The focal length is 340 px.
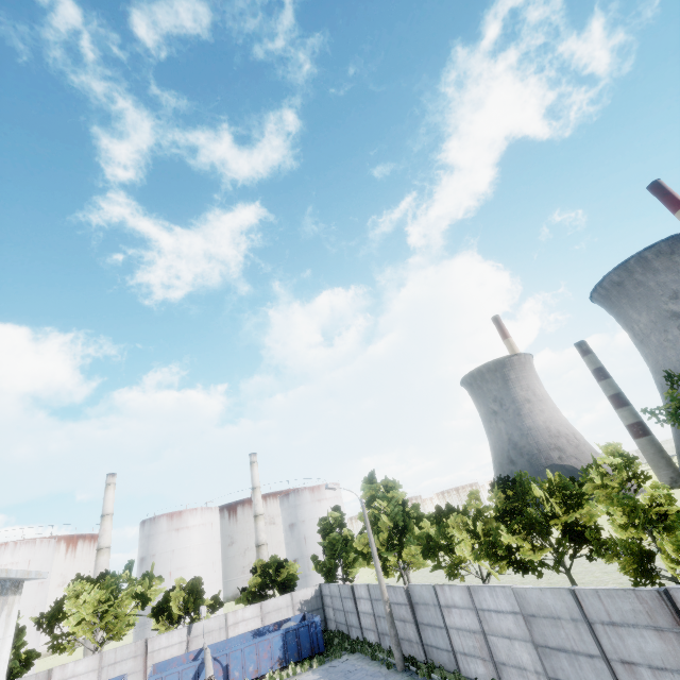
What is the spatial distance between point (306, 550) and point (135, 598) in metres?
37.0

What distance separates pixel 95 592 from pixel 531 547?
34.8m

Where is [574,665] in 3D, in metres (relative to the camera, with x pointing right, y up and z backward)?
(8.09, -11.24, -11.73)

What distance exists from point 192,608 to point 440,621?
87.5 ft

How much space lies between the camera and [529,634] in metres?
13.3

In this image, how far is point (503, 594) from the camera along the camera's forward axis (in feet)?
47.4

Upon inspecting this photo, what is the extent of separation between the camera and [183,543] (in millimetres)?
55406

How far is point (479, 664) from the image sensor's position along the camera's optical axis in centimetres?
1557

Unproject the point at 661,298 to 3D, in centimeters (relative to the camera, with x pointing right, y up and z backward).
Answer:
(6523, 852, -6900)

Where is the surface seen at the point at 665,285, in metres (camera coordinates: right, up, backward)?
(65.73, 11.04, -68.62)

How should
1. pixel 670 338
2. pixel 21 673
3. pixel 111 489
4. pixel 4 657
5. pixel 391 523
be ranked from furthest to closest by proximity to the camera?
pixel 670 338
pixel 111 489
pixel 21 673
pixel 391 523
pixel 4 657

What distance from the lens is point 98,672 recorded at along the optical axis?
1011 inches

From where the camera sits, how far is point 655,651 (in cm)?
970

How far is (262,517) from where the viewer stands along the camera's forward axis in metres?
62.2

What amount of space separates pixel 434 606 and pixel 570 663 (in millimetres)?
7833

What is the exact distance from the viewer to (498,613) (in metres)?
14.6

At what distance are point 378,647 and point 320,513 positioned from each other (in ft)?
147

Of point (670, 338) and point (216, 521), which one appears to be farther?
point (670, 338)

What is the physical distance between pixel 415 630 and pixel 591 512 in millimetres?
11884

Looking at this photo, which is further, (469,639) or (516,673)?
(469,639)

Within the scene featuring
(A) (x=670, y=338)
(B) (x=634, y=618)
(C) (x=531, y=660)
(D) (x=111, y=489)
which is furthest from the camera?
(A) (x=670, y=338)

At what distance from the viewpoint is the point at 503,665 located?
1443 centimetres

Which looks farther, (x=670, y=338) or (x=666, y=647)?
(x=670, y=338)
